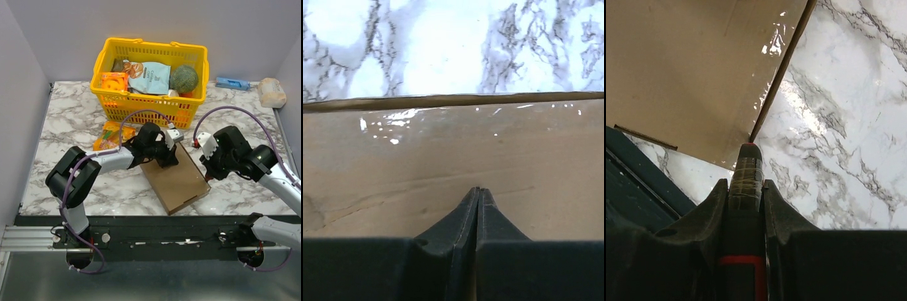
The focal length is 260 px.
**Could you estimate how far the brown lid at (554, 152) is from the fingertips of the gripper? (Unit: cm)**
5.8 cm

